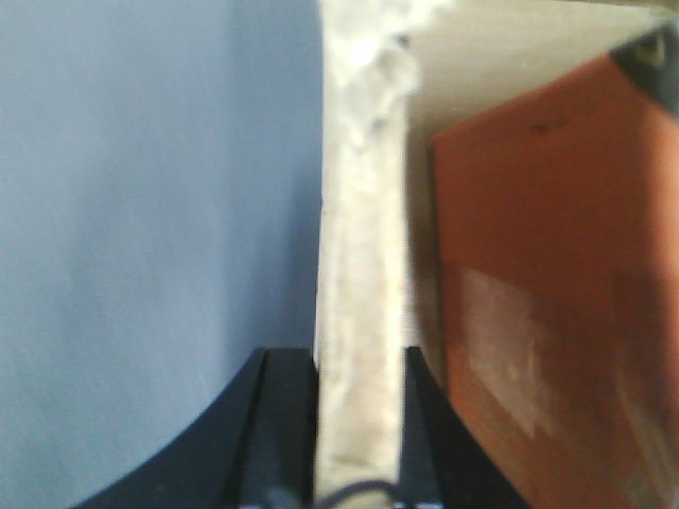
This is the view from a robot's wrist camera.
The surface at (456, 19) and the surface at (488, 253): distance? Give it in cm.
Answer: 7.9 centimetres
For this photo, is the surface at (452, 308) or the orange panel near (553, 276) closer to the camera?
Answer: the orange panel near (553, 276)
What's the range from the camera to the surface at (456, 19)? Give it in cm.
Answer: 17.8 centimetres
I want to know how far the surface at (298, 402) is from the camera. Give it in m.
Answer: 0.090 metres
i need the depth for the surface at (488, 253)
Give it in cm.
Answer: 16.9 centimetres
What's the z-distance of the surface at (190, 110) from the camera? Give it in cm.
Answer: 36.3 centimetres
